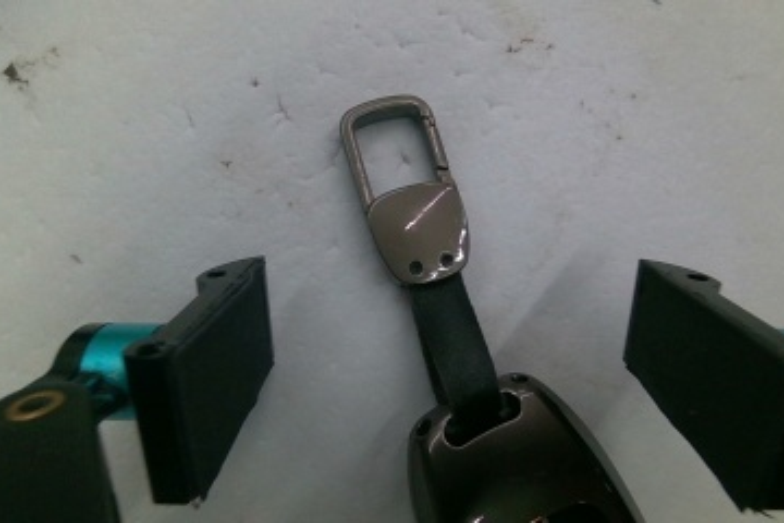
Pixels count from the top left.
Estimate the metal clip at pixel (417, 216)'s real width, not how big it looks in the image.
20 millimeters
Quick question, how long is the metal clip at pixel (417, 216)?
42 millimeters
